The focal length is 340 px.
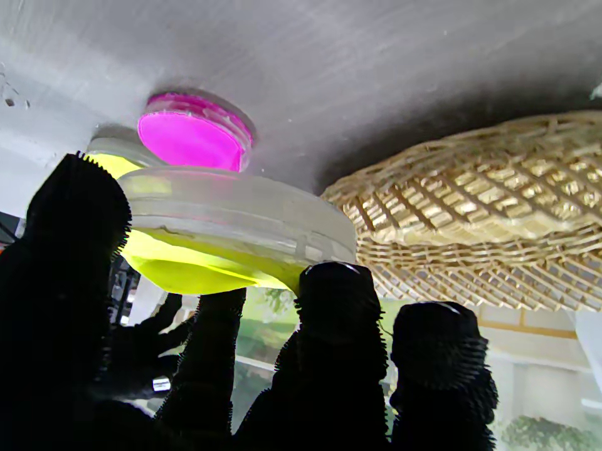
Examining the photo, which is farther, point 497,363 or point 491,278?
point 497,363

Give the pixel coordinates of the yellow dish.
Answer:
(224, 218)

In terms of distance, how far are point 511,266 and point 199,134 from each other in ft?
1.025

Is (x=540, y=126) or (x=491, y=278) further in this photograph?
(x=491, y=278)

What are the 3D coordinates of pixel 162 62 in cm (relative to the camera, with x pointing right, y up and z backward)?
(-8.8, 10.3, -21.2)

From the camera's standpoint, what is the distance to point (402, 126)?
0.785 ft

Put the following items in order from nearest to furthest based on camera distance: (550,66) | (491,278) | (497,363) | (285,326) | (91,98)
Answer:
(550,66), (91,98), (491,278), (497,363), (285,326)

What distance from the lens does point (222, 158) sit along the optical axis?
0.907ft

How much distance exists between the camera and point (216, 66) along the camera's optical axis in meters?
0.210

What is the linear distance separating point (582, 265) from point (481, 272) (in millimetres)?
80

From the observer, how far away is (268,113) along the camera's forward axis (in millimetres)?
248

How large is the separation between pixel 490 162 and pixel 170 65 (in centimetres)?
19.7

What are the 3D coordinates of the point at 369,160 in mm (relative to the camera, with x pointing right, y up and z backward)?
(54, 53, -288)

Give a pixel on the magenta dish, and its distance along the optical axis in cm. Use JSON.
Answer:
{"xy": [194, 134], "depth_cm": 25.2}

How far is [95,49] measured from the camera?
0.208 metres

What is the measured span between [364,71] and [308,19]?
4.4 cm

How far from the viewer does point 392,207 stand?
225 mm

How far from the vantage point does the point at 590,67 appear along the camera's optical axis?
0.580ft

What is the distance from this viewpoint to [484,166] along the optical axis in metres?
0.199
